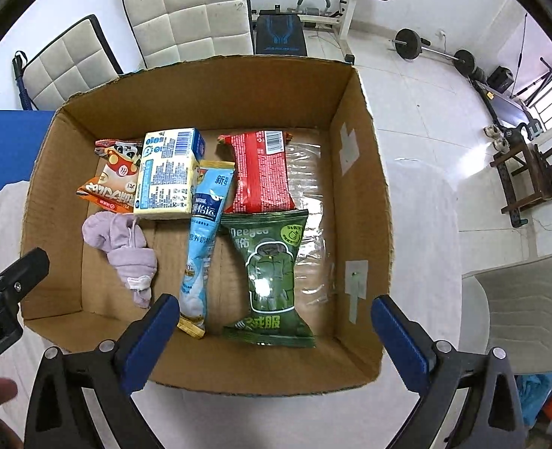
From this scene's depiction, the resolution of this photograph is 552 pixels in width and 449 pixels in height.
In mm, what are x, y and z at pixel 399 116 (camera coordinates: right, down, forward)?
(709, -627, 1092)

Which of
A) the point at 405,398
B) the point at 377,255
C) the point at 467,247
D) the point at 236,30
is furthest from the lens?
the point at 467,247

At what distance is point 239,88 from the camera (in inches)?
7.05

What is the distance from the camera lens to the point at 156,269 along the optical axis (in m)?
0.20

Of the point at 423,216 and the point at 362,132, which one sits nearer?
the point at 362,132

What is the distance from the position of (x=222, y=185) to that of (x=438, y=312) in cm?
26.4

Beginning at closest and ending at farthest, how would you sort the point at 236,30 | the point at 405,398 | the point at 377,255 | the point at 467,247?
1. the point at 377,255
2. the point at 405,398
3. the point at 236,30
4. the point at 467,247

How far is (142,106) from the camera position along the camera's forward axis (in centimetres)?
18.3

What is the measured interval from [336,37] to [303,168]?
174.8 centimetres

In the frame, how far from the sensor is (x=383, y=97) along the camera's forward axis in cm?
112.2

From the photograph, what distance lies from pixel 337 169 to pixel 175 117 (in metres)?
0.17

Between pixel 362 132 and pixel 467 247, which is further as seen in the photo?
pixel 467 247

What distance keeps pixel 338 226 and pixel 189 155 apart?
14.6cm

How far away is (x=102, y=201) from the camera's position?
0.595 ft

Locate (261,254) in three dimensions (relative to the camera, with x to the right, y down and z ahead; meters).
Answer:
(-0.011, 0.023, 0.177)

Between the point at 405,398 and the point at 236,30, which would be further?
the point at 236,30

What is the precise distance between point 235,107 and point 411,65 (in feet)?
6.19

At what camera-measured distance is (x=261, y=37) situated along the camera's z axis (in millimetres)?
987

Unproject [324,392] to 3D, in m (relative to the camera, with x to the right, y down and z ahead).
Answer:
(0.029, 0.099, 0.109)

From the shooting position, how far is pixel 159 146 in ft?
0.60

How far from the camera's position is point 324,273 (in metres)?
0.20

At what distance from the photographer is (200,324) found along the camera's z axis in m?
0.18

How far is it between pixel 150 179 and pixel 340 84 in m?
0.18
